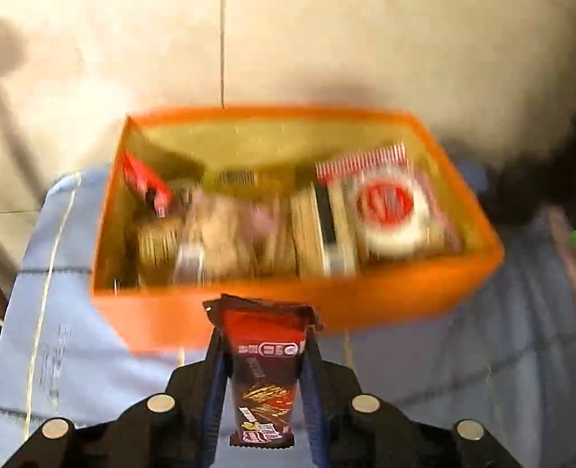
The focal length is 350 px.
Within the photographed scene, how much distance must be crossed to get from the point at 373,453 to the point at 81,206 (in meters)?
0.432

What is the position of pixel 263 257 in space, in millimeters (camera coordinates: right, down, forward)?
(-20, 19, 277)

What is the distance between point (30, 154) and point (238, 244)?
1.221ft

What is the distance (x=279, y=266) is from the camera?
0.276 metres

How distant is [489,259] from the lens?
0.886ft

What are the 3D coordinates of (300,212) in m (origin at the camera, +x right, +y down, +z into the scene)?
(0.011, -0.018, 0.299)

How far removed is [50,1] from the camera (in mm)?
245

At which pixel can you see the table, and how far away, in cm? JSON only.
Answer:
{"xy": [516, 389], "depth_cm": 29.2}

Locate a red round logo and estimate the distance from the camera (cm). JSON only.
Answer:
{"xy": [386, 208], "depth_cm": 28.9}

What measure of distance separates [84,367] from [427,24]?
1.686ft

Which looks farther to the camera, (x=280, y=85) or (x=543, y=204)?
(x=543, y=204)

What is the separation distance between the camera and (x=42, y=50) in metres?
0.287

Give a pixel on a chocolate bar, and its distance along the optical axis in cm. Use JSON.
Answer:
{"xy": [263, 378], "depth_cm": 10.8}

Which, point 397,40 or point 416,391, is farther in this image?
point 397,40

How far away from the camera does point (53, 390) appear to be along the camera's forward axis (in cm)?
24.4

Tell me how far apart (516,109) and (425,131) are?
0.680 ft

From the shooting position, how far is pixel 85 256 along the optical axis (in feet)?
1.112

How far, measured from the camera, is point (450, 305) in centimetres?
33.4

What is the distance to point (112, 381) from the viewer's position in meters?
0.262

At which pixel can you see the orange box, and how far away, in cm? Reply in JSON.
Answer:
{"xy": [408, 305], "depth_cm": 30.4}

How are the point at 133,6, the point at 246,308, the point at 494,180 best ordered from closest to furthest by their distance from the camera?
the point at 246,308, the point at 133,6, the point at 494,180
